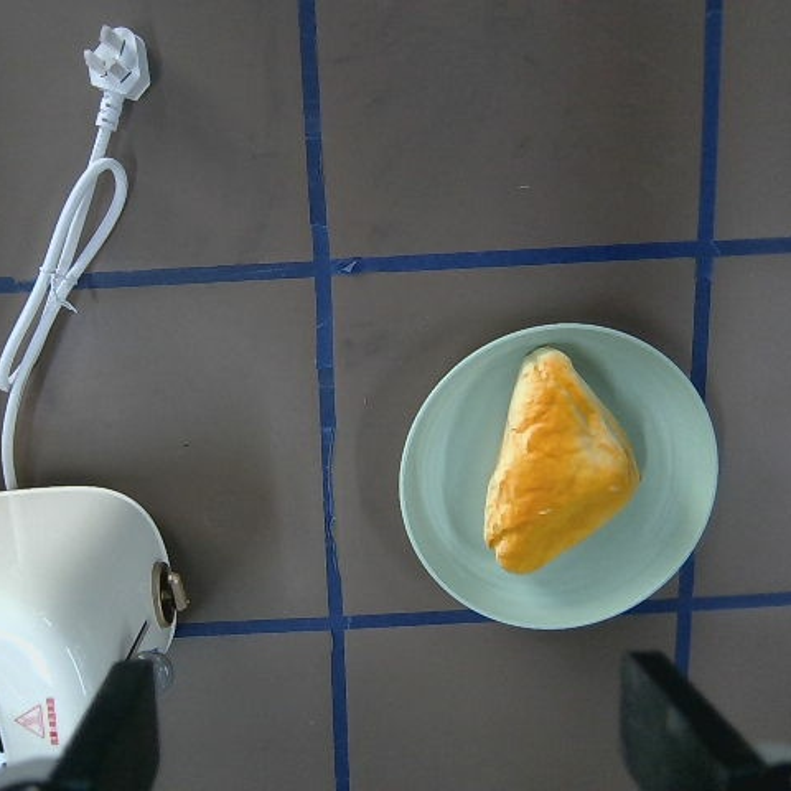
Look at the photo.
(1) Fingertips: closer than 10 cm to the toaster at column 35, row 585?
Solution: nope
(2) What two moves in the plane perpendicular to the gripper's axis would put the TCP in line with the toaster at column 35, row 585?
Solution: left: 15.2 cm, down: 5.2 cm
